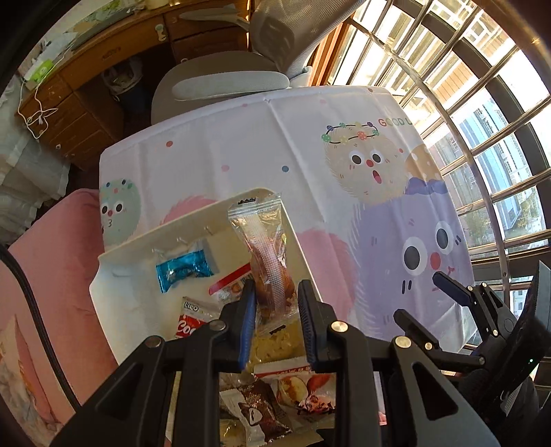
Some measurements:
Operator: Tell me the distance from the camera to the surface at (232, 61).
a) 0.286 m
b) 0.594 m
Robot: b)
Operator: Determine whether the surface at (389, 373) is positioned at a distance of less than 0.027 m from the camera.
a) Yes
b) No
Robot: b)
Operator: Seen from the camera, which is farther off, the surface at (415, 79) or the surface at (233, 407)?
a) the surface at (415, 79)
b) the surface at (233, 407)
Robot: a)
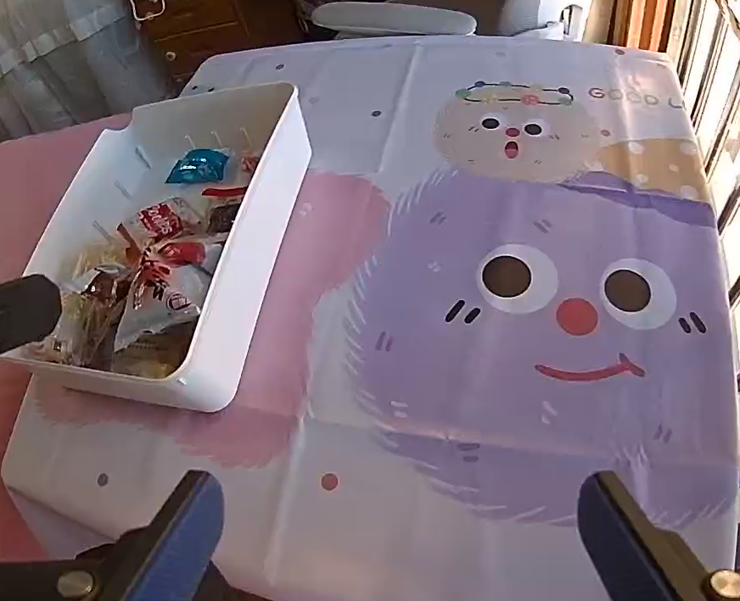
Operator: Tell me the distance from the camera to the surface at (273, 32).
a) 6.052 m
b) 1.523 m
c) 3.036 m
d) 0.764 m
Robot: b)
Operator: Determine whether the surface at (683, 299) is positioned at a distance of less than 0.2 m from the camera.
a) No
b) Yes
Robot: a)
Operator: Seen from the camera, which is farther off, the surface at (207, 323) or the surface at (538, 75)?
a) the surface at (207, 323)
b) the surface at (538, 75)
Robot: b)
